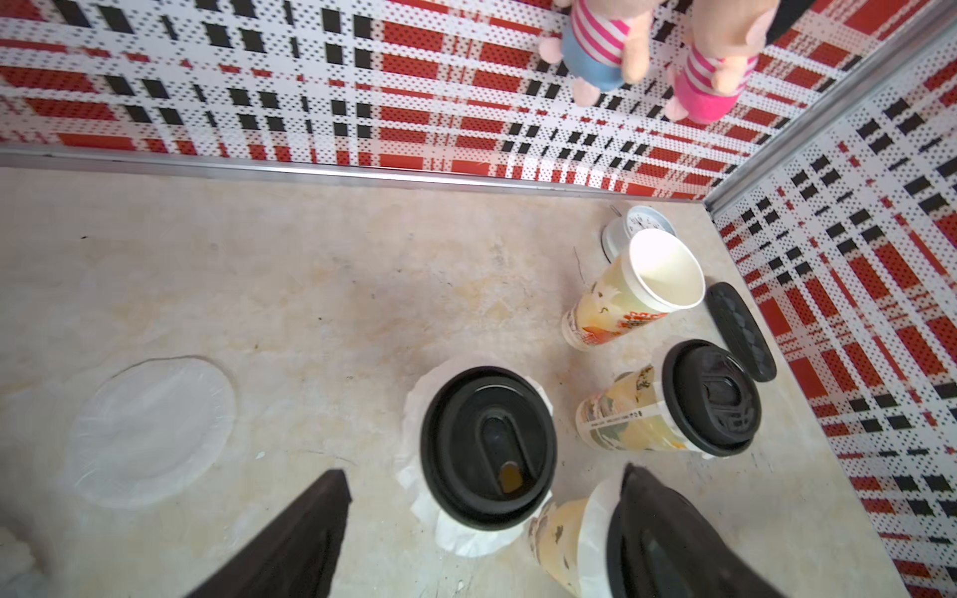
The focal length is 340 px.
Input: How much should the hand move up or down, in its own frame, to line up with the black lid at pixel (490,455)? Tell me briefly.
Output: It's 0.081m down in the gripper's frame.
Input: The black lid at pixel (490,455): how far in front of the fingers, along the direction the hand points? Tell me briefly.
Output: 0.075m forward.
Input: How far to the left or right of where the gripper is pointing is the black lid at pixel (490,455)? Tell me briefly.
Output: 0.004m to the right, approximately.
